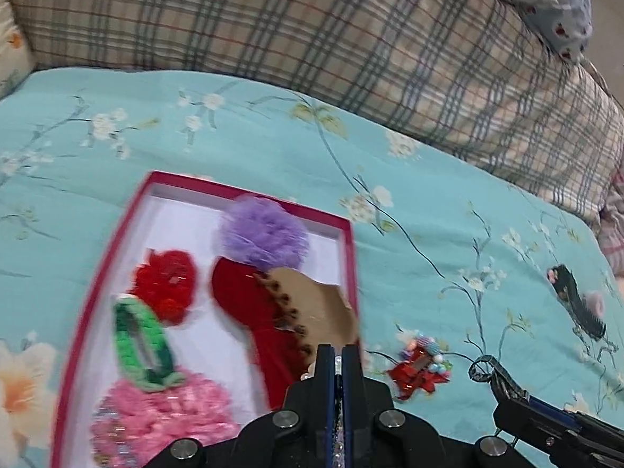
Of the two, the black comb clip at (583, 306) and the plaid quilt roll at (299, 12), the one nearest the camera is the plaid quilt roll.
Of the two, the pink-rimmed white tray at (347, 261) and the teal floral bedspread at (458, 219), the one nearest the camera is the pink-rimmed white tray.
Edge to edge, the purple pompom at (263, 232) spans 0.082m.
The camera sees the red beaded hair ornament at (418, 370) at a depth of 0.291m.
